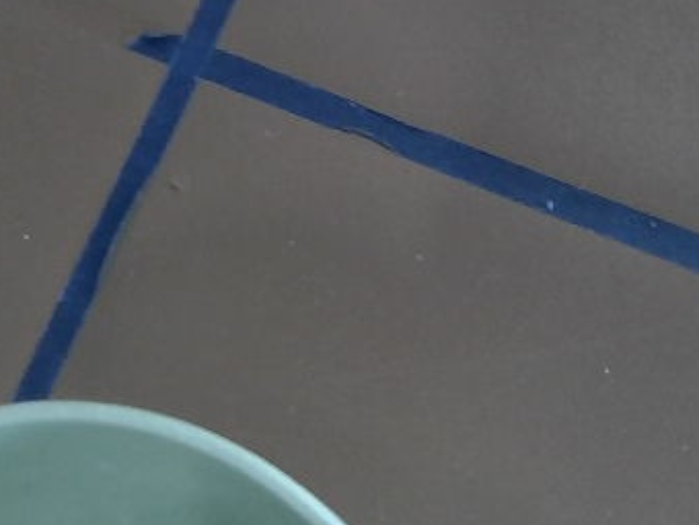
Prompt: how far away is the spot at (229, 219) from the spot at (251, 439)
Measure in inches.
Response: Approximately 2.5 in.

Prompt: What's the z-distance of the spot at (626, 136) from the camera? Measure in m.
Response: Depth: 0.260 m.

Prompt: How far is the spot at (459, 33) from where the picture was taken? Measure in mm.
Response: 272 mm or so.

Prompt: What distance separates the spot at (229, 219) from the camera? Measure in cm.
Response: About 27.3 cm from the camera.

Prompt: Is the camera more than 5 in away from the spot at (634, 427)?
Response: yes

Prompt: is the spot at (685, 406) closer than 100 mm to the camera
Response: no

